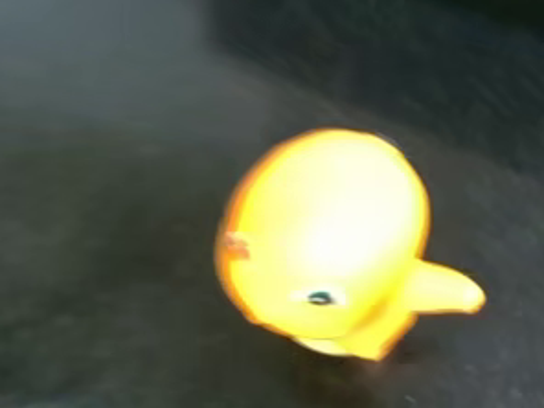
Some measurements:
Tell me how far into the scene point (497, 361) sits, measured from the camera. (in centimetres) 27.9 cm
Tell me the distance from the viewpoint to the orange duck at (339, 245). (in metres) 0.176 m
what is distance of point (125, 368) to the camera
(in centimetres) 29.4 cm
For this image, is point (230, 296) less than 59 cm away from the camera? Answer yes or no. yes
